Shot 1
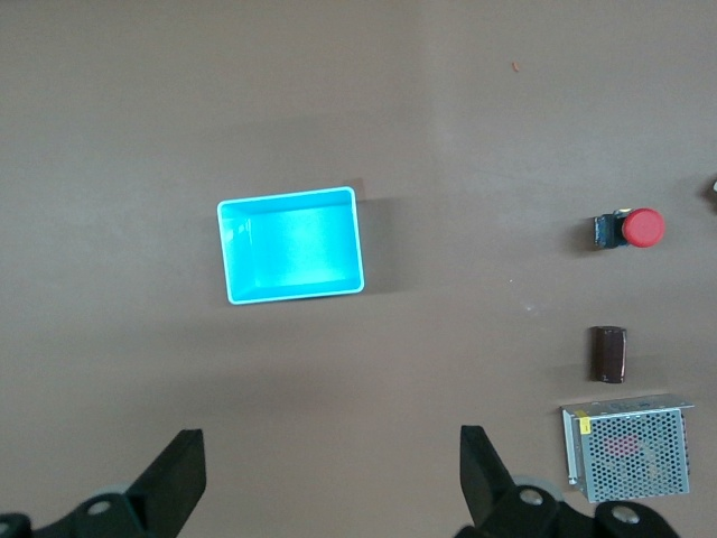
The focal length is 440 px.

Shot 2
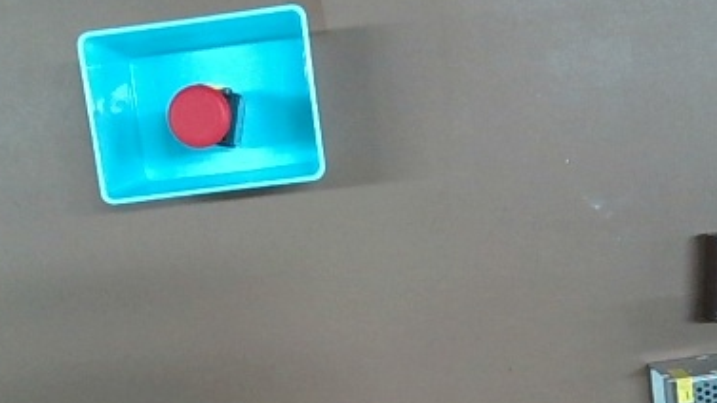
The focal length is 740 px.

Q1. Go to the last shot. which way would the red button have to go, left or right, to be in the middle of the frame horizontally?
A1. right

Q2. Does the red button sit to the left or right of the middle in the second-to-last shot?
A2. right

